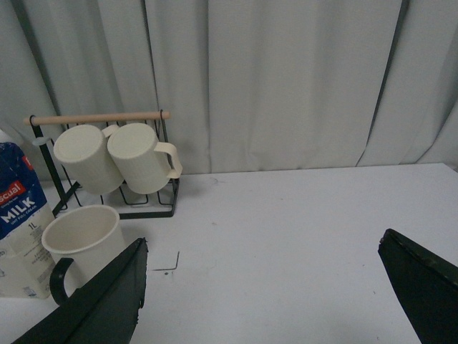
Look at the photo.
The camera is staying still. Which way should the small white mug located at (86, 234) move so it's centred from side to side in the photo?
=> right
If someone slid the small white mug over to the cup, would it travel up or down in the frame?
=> up
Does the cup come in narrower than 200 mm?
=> yes
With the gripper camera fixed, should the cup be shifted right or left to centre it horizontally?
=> right
